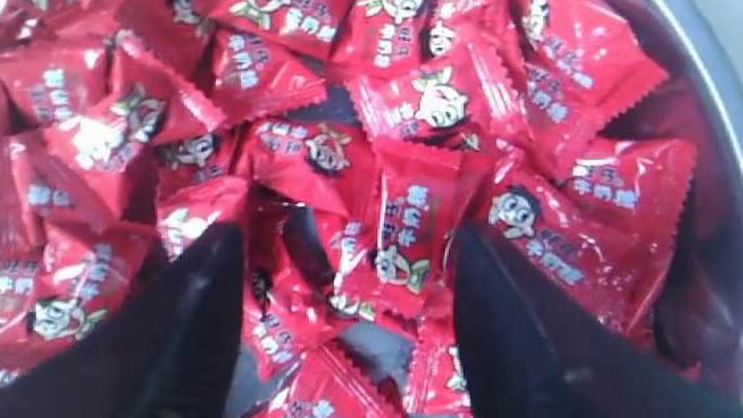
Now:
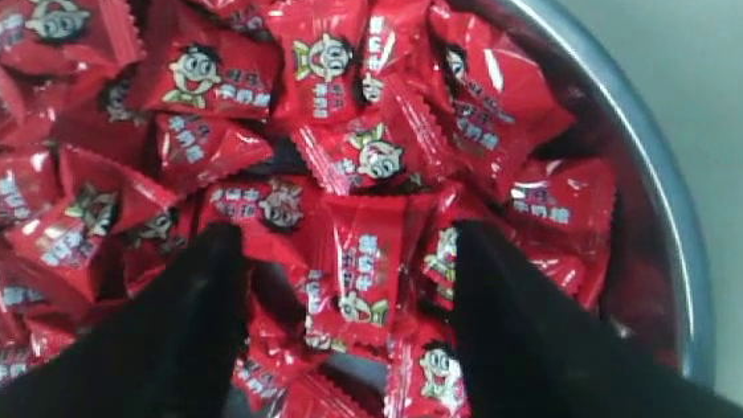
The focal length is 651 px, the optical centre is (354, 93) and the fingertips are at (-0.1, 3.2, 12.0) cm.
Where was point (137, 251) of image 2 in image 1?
[172, 173]
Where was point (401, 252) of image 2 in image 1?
[451, 212]
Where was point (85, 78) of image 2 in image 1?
out of view
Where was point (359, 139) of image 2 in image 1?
[423, 82]
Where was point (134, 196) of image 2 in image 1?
[181, 109]
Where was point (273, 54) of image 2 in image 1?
out of view
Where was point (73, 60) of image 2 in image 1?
out of view
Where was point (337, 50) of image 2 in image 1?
out of view
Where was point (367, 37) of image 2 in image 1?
out of view
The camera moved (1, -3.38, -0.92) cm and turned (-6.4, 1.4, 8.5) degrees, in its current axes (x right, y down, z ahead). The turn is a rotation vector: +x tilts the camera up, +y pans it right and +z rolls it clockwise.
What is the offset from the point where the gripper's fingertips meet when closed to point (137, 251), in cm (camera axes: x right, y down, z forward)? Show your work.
In image 1: (172, 173)
Lens distortion: small
Without the rotation = (172, 173) rotated by (6.4, -1.4, -8.5) degrees = (165, 127)
Parallax in y = 127 - 251 = -124 px
Pixels from centre = 127 - 93 = 34 px
Depth = (focal length · move down - pixels from centre · move ahead) / parallax = (651 · (-3.38) - 34 · (-0.92)) / (-124) = (-2200.38 - (-31.28)) / (-124) = -2169.1 / (-124) = 17.5 cm
Right of the camera = (x - centre x) · depth / focal length = (137 - 354) · 17.5 / 651 = -5.8 cm
Down from the camera = (y - centre y) · depth / focal length = (251 - 93) · 17.5 / 651 = 4.2 cm
Offset = (right, down, depth) - fingertips = (-5.8, 4.2, 17.5) - (-0.1, 3.2, 12.0) = (-5.7, 1.0, 5.5) cm
If I closed now, would that point be between the fingertips? no
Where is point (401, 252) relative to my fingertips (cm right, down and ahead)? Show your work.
In image 1: (451, 212)
Lens distortion: small
Without the rotation = (451, 212) rotated by (6.4, -1.4, -8.5) degrees = (445, 124)
Parallax in y = 124 - 252 = -128 px
Pixels from centre = 124 - 93 = 31 px
Depth = (focal length · move down - pixels from centre · move ahead) / parallax = (651 · (-3.38) - 31 · (-0.92)) / (-128) = (-2200.38 - (-28.52)) / (-128) = -2171.86 / (-128) = 17.0 cm
Right of the camera = (x - centre x) · depth / focal length = (401 - 354) · 17.0 / 651 = 1.2 cm
Down from the camera = (y - centre y) · depth / focal length = (252 - 93) · 17.0 / 651 = 4.2 cm
Offset = (right, down, depth) - fingertips = (1.2, 4.2, 17.0) - (-0.1, 3.2, 12.0) = (1.3, 1.0, 5.0) cm
If I closed now, would that point be between the fingertips? no
